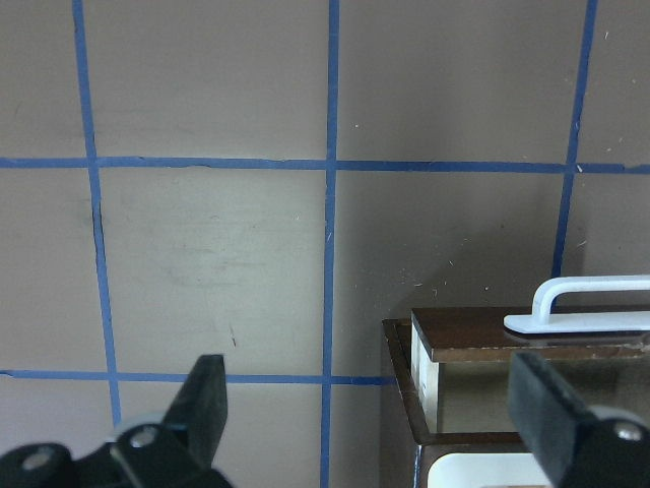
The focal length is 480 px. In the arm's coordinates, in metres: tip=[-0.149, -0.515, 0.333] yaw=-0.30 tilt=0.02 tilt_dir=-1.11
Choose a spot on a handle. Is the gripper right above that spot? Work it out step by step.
Handle: pixel (554, 287)
Going straight down, the gripper lands at: (346, 208)
Gap right in the picture ≈ 0.143 m
Gap up in the picture ≈ -0.034 m
Picture right, in the arm's axes = (cos(yaw), sin(yaw)) = (cos(-0.30), sin(-0.30)) = (0.955, -0.296)
Picture up, in the arm's axes = (-sin(yaw), cos(yaw)) = (0.296, 0.955)
Move = gap right × picture right + gap up × picture up = 0.143 × (0.955, -0.296) + (-0.034) × (0.296, 0.955) = (0.127, -0.075) m
Goal = tip + move = (-0.149, -0.515) + (0.127, -0.075) = (-0.022, -0.590) m
Length of the move = √(0.127² + (-0.075)²) = 0.147 m
Lined up (within 0.02 m)? 0.147 ≥ 0.02, so no
